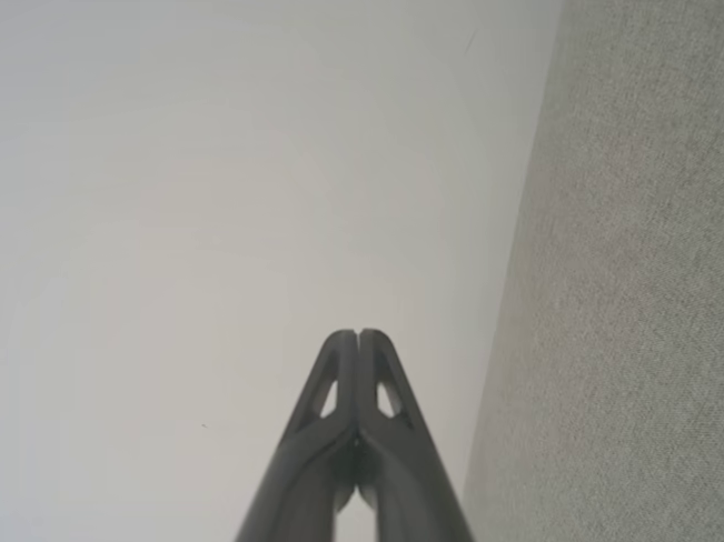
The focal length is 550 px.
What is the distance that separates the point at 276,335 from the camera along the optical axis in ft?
1.66

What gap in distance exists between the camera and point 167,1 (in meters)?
0.39

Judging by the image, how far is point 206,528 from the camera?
0.61 m

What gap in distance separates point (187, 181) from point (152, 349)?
0.527 ft

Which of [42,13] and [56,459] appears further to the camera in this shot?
[56,459]

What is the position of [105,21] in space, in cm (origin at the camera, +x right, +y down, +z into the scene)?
(-19.1, -18.6, 39.5)

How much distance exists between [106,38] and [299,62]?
14.6 cm

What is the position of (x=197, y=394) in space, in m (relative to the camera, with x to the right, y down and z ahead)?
(-0.156, 0.118, 0.524)

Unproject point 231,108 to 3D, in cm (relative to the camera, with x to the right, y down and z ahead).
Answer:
(-10.2, -12.8, 42.4)

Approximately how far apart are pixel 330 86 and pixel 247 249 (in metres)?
0.15

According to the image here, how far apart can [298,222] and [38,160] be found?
0.711 ft

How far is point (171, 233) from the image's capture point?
458 millimetres

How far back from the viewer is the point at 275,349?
1.672ft

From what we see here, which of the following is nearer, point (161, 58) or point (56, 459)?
point (161, 58)

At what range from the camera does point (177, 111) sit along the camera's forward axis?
1.383 ft

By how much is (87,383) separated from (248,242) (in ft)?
0.70

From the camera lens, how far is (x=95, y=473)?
22.37 inches

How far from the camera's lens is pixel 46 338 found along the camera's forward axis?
49.6 cm

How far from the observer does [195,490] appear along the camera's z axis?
1.897ft

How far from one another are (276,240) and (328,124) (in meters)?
0.11

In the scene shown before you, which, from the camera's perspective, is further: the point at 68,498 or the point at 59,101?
the point at 68,498
